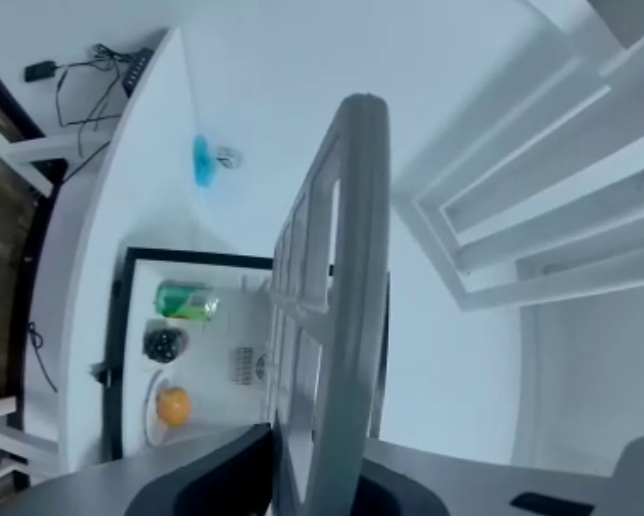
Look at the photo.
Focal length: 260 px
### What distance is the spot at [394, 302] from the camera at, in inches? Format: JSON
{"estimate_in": 42.1}

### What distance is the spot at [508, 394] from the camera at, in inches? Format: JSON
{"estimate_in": 46.5}

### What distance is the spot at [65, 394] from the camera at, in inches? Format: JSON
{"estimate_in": 7.9}

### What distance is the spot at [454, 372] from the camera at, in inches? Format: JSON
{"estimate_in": 42.4}

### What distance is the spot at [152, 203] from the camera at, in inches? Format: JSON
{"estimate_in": 18.6}

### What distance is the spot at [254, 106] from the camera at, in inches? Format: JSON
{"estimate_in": 28.4}

